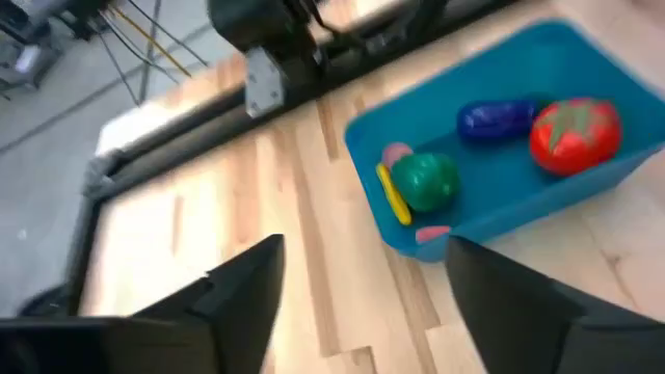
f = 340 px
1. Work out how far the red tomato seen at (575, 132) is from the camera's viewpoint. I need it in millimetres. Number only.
236
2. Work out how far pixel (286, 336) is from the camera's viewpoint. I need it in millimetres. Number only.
316
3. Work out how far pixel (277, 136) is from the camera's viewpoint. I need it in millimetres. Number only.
460
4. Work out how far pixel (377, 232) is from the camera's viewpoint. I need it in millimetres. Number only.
336
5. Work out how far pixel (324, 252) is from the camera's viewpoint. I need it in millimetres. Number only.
350
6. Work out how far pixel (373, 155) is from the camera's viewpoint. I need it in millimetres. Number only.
325
